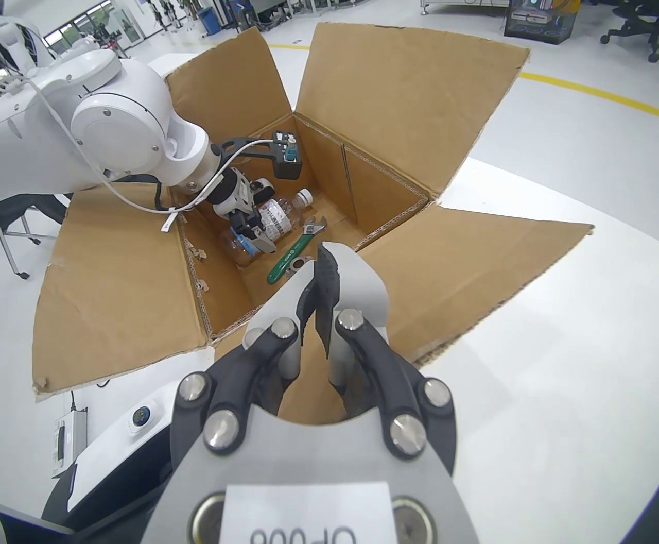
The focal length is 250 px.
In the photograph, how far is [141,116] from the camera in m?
0.21

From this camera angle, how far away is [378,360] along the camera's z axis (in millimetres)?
74

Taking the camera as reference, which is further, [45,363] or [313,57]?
[313,57]

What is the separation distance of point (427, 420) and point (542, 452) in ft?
0.94

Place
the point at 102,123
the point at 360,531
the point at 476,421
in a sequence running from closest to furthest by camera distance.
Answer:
1. the point at 360,531
2. the point at 102,123
3. the point at 476,421

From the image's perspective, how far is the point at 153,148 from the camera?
0.767 feet

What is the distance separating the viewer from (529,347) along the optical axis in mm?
265

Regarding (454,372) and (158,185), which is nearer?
(454,372)

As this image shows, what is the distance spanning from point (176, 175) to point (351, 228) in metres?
0.27

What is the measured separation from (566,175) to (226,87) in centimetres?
149.6

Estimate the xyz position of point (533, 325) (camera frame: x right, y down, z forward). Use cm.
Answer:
(25.9, 7.3, 27.5)

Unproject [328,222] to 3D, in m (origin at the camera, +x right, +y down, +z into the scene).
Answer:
(0.022, -0.076, 0.454)

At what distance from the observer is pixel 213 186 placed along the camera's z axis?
300mm

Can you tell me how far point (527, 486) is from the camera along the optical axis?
206mm

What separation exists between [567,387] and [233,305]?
1.270 ft

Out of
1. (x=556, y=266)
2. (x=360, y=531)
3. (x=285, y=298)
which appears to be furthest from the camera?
(x=556, y=266)

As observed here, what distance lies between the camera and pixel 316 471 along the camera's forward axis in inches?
2.05

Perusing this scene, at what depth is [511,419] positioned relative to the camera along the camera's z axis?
0.24 metres

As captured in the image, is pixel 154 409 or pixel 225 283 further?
pixel 154 409

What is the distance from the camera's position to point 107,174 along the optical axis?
0.25 m

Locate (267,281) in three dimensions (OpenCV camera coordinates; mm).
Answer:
(-83, 29, 418)

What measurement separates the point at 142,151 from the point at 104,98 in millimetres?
49

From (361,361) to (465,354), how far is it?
0.897ft
